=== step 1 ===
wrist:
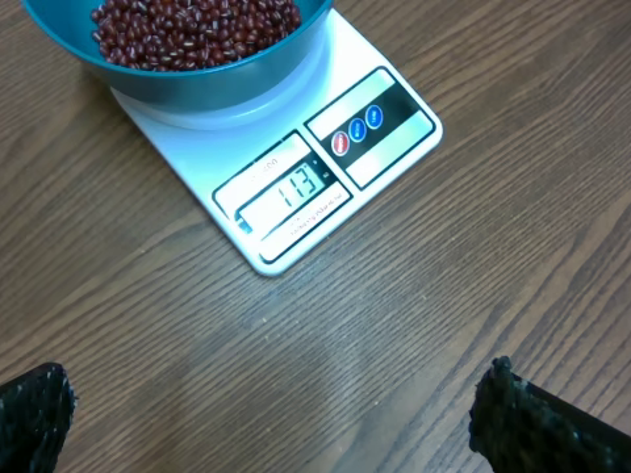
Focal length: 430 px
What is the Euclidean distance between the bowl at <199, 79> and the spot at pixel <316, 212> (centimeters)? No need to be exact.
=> Around 11 centimeters
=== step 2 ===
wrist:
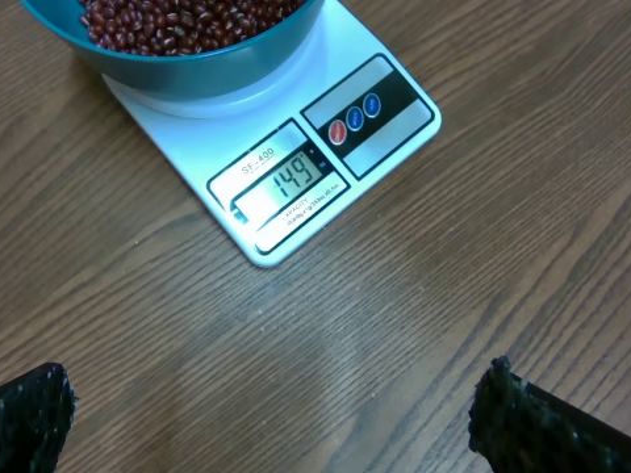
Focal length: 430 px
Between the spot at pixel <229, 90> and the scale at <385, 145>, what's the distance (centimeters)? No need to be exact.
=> Around 10 centimeters
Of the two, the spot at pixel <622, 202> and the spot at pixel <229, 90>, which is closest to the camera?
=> The spot at pixel <229, 90>
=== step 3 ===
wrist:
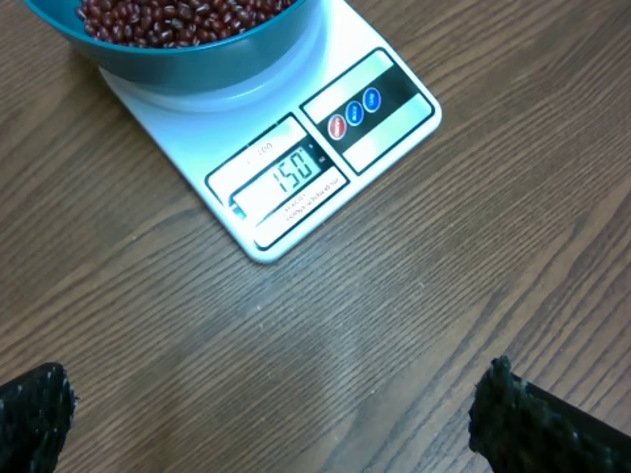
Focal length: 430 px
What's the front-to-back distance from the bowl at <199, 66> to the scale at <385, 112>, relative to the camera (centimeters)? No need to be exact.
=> Around 8 centimeters
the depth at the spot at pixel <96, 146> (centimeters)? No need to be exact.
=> Around 26 centimeters
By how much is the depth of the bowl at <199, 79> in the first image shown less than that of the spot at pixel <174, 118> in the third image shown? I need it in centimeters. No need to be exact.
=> 6 centimeters
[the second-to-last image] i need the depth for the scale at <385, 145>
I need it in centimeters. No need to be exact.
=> Around 27 centimeters
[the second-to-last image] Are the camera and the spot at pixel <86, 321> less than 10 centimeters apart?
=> No
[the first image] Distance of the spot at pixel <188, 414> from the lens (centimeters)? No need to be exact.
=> Around 24 centimeters
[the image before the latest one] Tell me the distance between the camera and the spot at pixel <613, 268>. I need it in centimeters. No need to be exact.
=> Around 28 centimeters
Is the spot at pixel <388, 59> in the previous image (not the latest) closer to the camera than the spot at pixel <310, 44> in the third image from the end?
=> No
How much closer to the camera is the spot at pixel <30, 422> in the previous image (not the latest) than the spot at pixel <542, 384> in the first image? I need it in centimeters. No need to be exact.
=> 18 centimeters
